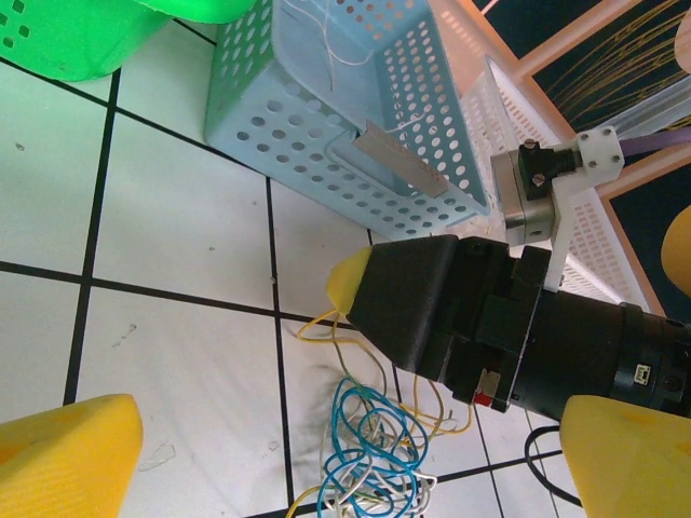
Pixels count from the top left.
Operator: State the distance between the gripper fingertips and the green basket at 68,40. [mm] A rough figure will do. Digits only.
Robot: 189
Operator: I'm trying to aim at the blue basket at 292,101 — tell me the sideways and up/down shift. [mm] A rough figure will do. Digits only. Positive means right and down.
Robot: (-30, -48)
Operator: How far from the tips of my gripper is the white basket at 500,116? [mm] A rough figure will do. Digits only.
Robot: 396
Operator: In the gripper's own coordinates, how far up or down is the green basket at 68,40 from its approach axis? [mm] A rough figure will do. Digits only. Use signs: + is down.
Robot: -76
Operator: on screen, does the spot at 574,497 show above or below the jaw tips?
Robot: below
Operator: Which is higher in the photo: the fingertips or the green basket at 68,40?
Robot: the green basket at 68,40
